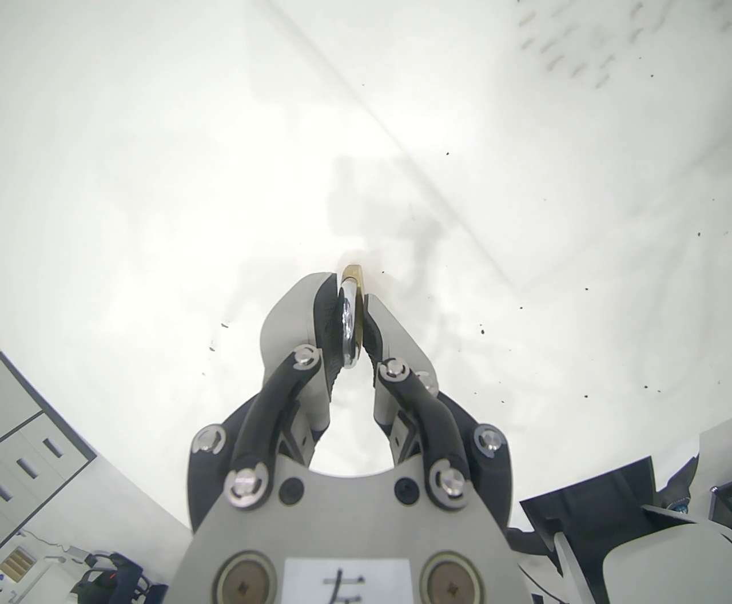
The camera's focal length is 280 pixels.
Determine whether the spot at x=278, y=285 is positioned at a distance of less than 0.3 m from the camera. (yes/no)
yes
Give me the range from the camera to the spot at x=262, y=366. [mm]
Somewhere near 193 mm.
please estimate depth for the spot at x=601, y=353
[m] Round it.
The spot at x=601, y=353 sits about 0.17 m away.
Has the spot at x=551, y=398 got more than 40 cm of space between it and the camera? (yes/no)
no
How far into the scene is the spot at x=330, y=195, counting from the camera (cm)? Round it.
I'd estimate 14 cm.
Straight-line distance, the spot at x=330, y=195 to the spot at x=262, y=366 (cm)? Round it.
12 cm
